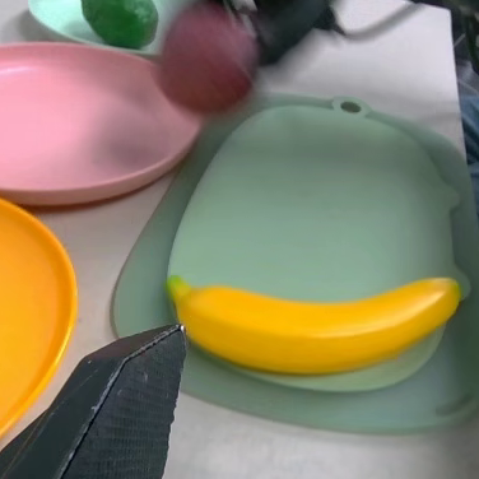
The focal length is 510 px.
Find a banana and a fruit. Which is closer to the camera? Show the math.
Banana: at (260, 333), depth ≈ 22.4 cm
Fruit: at (209, 56), depth ≈ 27.3 cm
Comparison: 22.4 < 27.3
Answer: banana
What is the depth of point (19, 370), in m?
0.215
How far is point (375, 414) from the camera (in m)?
0.237
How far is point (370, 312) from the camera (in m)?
0.239
